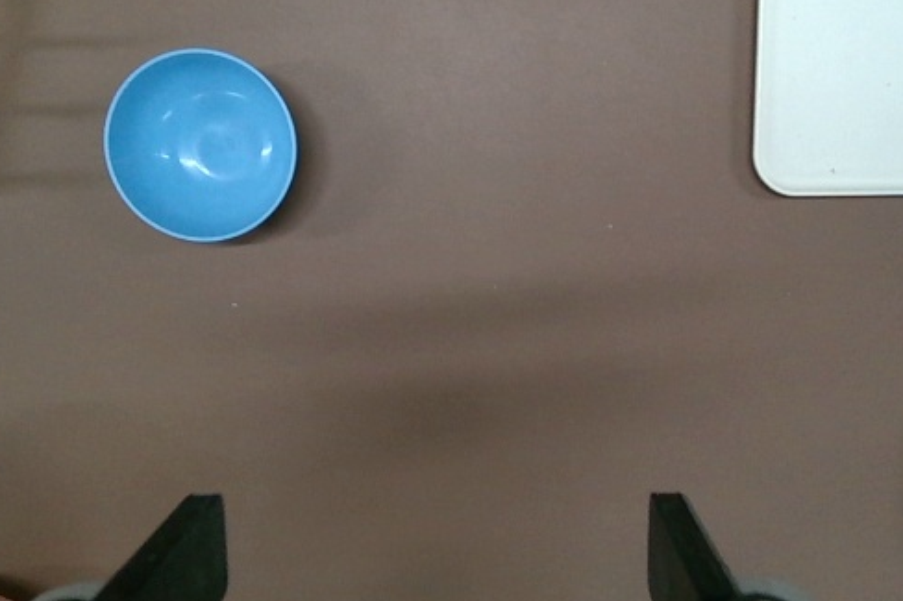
Would the round blue bowl seen at (202,145) make it through a 3.8 inches-wide passage? (yes/no)
No.
What's the z-distance of the round blue bowl seen at (202,145) from the camera? Answer in inches.
21.1 inches.
